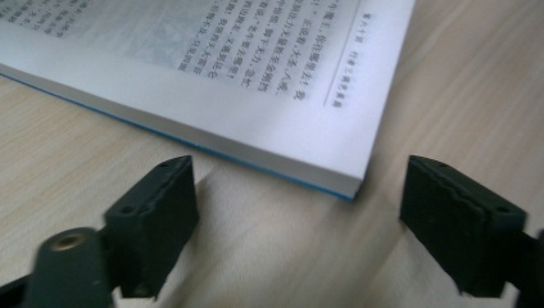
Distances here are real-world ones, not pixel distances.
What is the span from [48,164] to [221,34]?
0.290 ft

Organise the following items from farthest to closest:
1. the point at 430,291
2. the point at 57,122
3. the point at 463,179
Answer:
the point at 57,122 > the point at 430,291 > the point at 463,179

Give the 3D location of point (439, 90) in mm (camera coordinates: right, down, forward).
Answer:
(81, -30, 133)

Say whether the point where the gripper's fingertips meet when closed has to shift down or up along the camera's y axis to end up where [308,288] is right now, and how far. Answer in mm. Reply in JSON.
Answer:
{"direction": "down", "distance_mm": 40}

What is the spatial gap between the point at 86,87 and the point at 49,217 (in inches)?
2.04

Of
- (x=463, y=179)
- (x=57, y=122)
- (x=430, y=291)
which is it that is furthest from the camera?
(x=57, y=122)

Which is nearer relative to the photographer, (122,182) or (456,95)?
(122,182)

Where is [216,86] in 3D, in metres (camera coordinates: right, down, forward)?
(-0.019, -0.024, 0.098)

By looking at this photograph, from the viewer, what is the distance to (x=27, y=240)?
0.10 m

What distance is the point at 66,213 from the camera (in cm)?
10.4

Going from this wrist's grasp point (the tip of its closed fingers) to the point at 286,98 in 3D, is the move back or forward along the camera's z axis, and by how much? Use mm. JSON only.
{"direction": "back", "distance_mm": 18}

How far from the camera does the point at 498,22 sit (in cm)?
15.2

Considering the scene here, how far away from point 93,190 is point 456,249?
0.12 metres

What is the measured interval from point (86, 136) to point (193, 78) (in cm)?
5.6

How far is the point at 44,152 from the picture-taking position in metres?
0.11

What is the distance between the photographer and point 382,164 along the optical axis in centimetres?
11.6

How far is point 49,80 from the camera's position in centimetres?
11.5

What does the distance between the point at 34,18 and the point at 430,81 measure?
192 millimetres

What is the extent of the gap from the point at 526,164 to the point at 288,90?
10.9 centimetres

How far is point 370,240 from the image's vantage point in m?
0.10

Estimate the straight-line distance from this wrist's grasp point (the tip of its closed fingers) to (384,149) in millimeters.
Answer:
39

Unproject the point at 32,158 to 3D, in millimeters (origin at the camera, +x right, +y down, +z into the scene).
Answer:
(-97, 2, 112)

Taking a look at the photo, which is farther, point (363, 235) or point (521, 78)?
point (521, 78)

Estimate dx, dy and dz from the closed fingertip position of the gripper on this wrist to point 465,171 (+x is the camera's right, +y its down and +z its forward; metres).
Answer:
(0.071, 0.001, 0.003)

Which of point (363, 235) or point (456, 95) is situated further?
point (456, 95)

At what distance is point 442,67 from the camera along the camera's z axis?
138mm

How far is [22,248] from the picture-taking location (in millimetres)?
98
